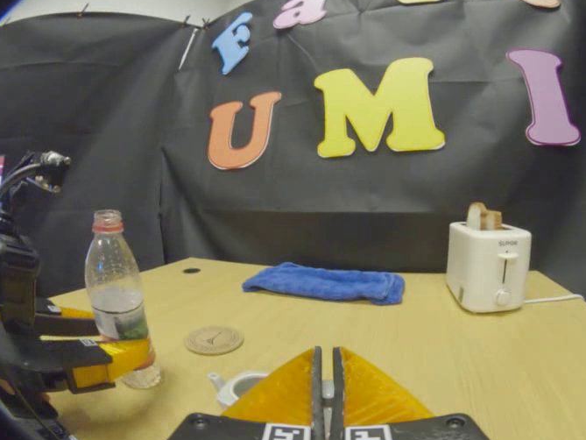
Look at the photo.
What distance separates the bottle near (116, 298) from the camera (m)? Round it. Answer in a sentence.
The z-distance from the camera to the bottle near (116, 298) is 0.21 metres.
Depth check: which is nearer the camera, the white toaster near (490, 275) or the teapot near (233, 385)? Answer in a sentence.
Between the white toaster near (490, 275) and the teapot near (233, 385), the lens is nearest to the teapot.
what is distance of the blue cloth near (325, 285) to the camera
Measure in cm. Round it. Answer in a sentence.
The distance between the lens and the blue cloth near (325, 285) is 59 centimetres.
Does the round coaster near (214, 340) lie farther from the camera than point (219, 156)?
No
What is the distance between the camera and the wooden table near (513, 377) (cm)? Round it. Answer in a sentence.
The depth of the wooden table near (513, 377) is 20 centimetres.
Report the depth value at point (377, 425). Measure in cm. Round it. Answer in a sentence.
Seen from the camera, point (377, 425) lies at a depth of 6 centimetres.
